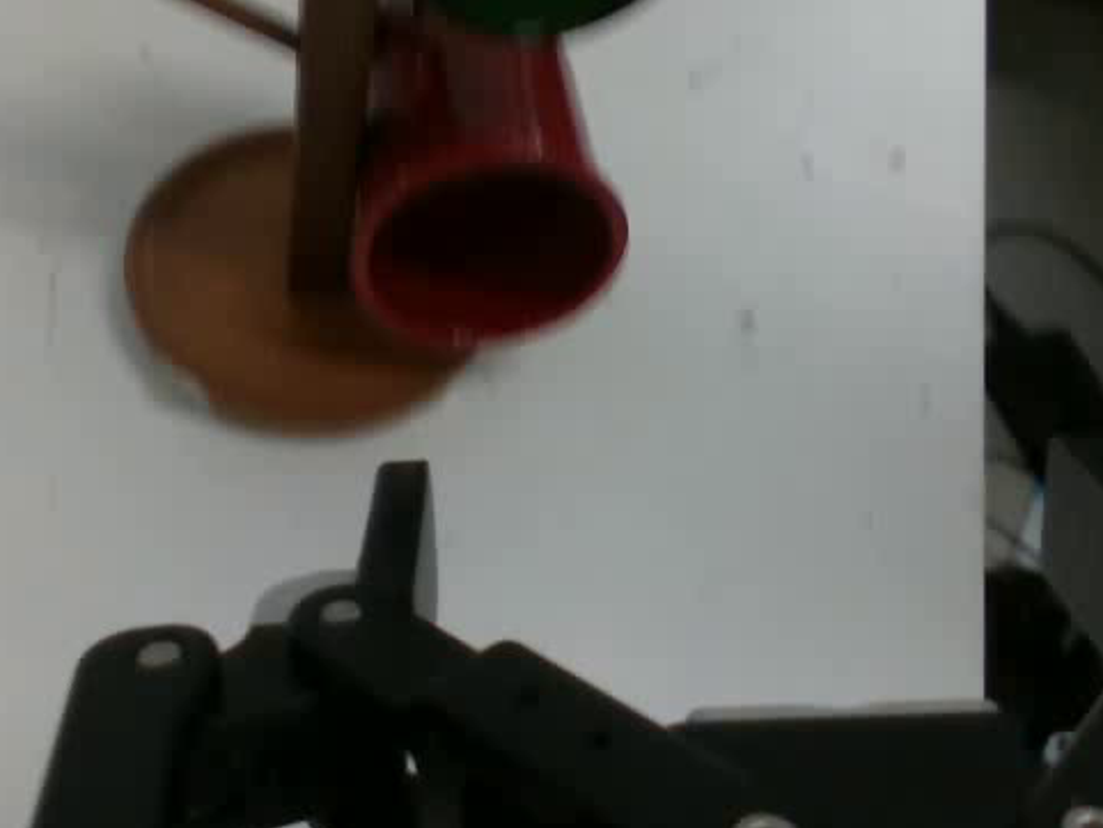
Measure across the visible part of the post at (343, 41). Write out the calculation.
Actual size ~ 2.3 cm
Edge pixels: (299, 39), (372, 43)
Size in pixels = sqrt((372 - 299)**2 + (43 - 39)**2) = 73 px
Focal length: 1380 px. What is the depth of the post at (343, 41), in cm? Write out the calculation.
Distance = focal length * actual size / size in pixels = 1380 * 2.3 / 73 = 43.5 cm
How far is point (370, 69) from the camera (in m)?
0.452
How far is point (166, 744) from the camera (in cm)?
11.5
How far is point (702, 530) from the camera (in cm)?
53.1
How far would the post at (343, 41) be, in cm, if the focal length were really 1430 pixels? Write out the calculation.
Distance = focal length * actual size / size in pixels = 1430 * 2.3 / 73 = 45.1 cm
